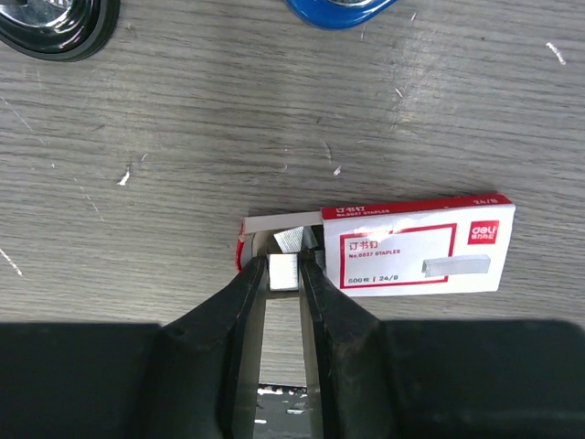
Query: What distance is pixel column 164, row 358 from the camera at? Use inches. Leave out the unit.
Result: 1.7
Query: I'm wondering how far pixel column 164, row 358 is from pixel column 507, row 40. Use inches. Leave out the unit.
Result: 5.1
Query: closer to camera: pixel column 507, row 40 or pixel column 202, row 227?
Result: pixel column 507, row 40
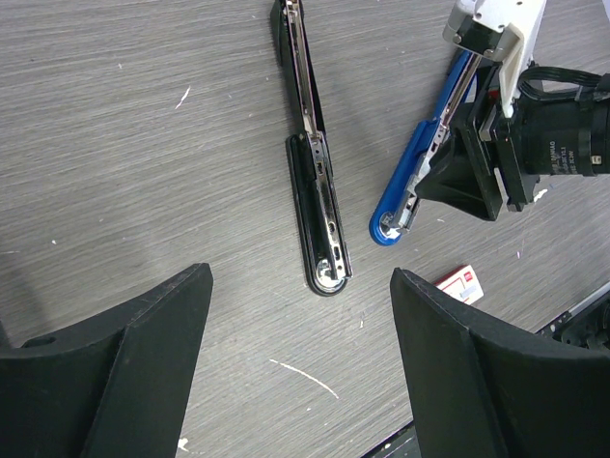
Query: What distance is pixel column 409, row 297 from the camera at? Use inches. Leave out the unit.
Result: 4.9
Query: I'm wondering how far pixel column 156, row 384 is from pixel column 93, row 251. Use inches. Leave out the unit.
Result: 9.5
Query: closer to camera: pixel column 93, row 251 or pixel column 106, row 372?
Result: pixel column 106, row 372
